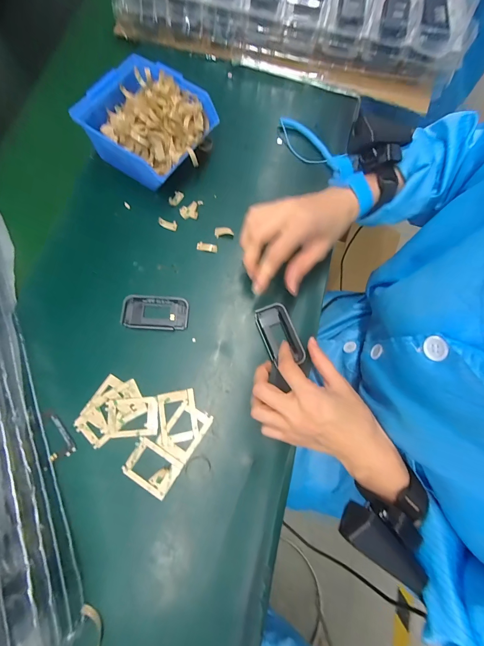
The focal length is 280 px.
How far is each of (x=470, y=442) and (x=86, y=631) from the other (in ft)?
1.184

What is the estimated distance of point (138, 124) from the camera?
33.9 centimetres

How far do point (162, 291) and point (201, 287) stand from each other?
0.047 m

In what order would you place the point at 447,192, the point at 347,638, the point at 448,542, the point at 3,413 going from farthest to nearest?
the point at 347,638
the point at 447,192
the point at 3,413
the point at 448,542

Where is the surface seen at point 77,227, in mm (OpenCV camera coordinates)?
(-223, -129, 380)

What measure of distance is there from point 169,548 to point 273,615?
0.404 m

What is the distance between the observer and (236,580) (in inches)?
10.82

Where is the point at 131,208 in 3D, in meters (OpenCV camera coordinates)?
(-0.147, -0.151, 0.371)

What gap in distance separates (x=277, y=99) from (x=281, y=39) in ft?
0.237

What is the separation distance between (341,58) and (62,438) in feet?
2.061

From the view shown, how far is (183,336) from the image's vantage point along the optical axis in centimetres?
32.8

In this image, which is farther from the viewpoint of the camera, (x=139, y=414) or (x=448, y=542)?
(x=139, y=414)

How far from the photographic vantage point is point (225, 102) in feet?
1.453

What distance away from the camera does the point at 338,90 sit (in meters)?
0.429

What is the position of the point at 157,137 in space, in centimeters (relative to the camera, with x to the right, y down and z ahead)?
(-10.2, -22.3, 33.8)

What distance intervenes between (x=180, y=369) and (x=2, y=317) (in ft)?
0.685

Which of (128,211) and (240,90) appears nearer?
(128,211)

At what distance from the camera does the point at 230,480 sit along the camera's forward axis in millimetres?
295

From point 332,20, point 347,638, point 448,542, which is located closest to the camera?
point 448,542

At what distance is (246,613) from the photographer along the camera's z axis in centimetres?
26.7

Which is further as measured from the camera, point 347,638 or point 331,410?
point 347,638

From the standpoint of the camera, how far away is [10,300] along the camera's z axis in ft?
1.102

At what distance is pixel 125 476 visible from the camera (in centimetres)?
29.2
